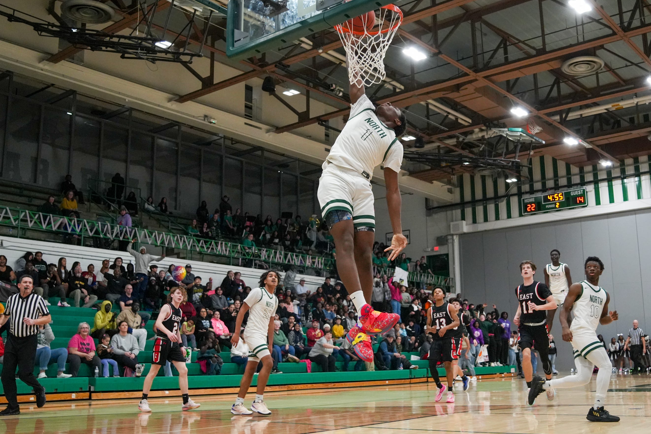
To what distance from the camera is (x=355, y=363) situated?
1719 centimetres

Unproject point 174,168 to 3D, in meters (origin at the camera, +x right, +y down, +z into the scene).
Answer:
(-6.16, -1.98, 25.32)

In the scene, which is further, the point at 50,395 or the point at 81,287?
the point at 81,287

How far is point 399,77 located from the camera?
21.9 metres

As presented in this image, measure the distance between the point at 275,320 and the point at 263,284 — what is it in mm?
5890

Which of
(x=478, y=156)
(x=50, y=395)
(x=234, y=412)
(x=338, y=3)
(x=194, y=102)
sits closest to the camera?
(x=338, y=3)

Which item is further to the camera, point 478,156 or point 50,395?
point 478,156

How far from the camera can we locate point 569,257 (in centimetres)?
2958

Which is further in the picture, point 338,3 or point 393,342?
point 393,342

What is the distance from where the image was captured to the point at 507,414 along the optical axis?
722 centimetres

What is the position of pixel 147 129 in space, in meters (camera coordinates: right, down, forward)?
(-7.05, -3.46, 24.74)

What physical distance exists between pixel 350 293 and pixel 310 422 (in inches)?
123

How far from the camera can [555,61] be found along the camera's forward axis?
60.1ft

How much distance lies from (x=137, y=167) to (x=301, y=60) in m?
9.18

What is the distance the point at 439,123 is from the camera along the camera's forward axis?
26894 millimetres

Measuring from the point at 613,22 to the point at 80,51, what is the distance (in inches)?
578

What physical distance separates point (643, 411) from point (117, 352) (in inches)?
378

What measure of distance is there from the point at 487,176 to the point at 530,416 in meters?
26.2

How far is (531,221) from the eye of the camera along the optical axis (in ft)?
100

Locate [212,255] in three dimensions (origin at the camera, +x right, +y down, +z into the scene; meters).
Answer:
(-4.11, 1.41, 22.54)

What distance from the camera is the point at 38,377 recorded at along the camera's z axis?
11.2 metres

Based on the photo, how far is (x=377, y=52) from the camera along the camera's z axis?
6.16 metres

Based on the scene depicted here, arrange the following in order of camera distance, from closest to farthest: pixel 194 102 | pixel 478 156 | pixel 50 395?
pixel 50 395 < pixel 194 102 < pixel 478 156
